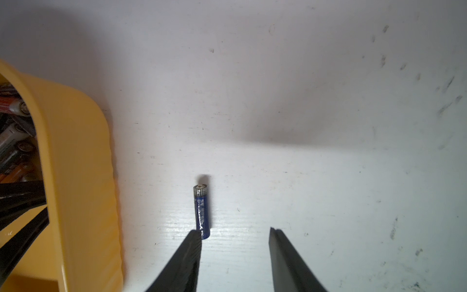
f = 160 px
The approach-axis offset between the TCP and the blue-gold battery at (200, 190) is 5.5 cm.
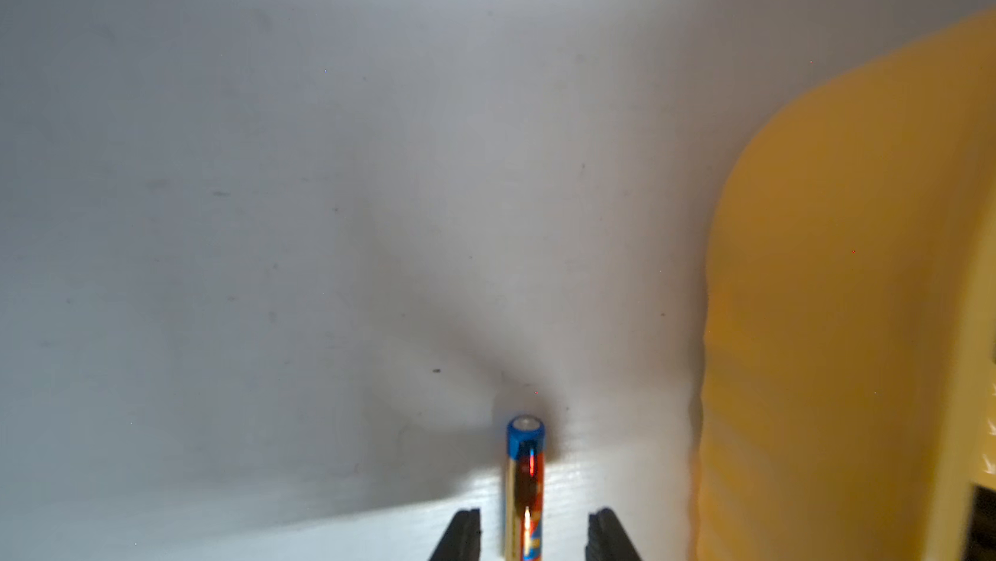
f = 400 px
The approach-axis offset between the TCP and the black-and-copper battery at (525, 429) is 1.2 cm.
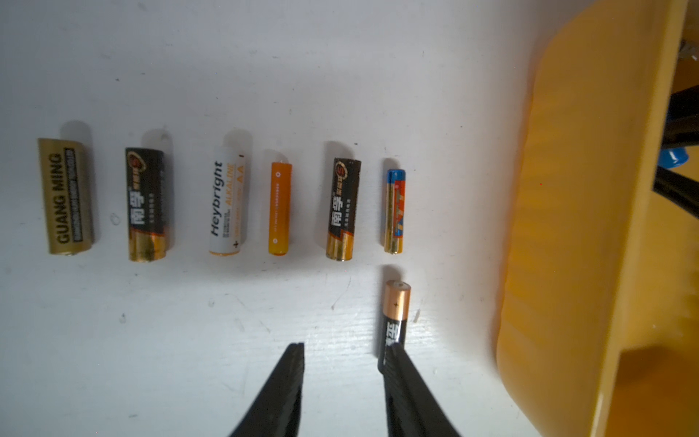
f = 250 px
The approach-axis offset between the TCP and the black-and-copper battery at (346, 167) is 5.4 cm.
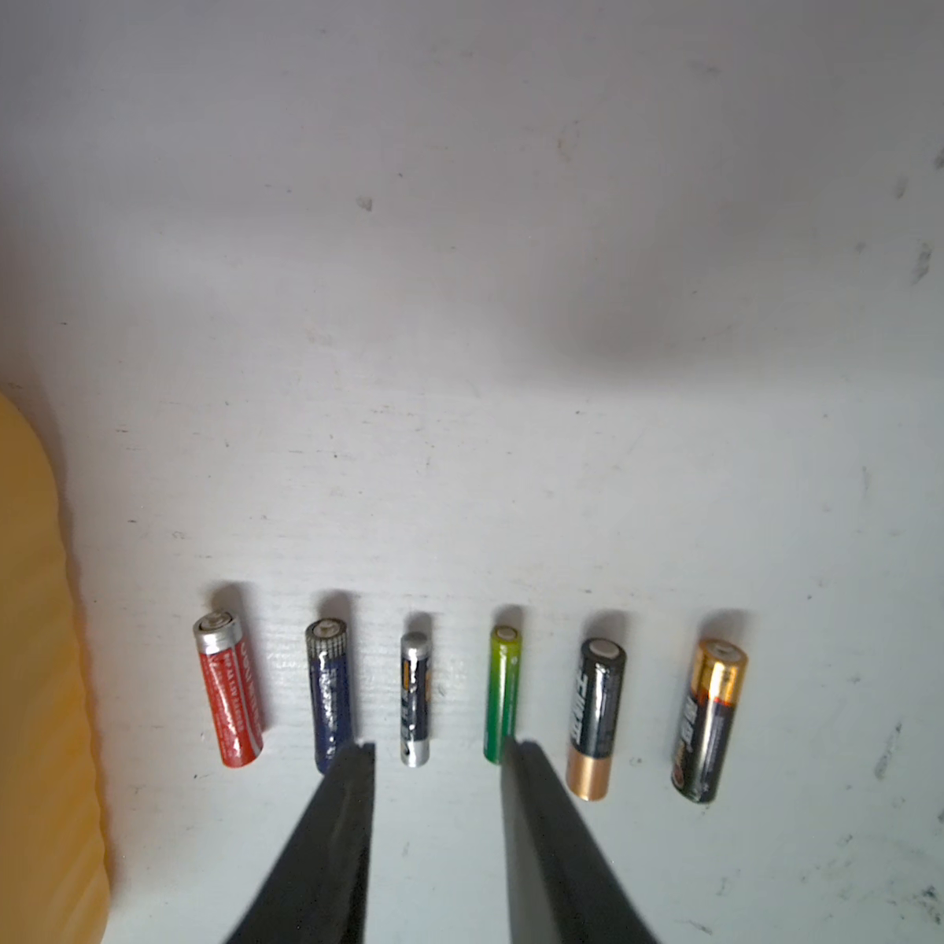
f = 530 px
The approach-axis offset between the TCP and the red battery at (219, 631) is 6.2 cm.
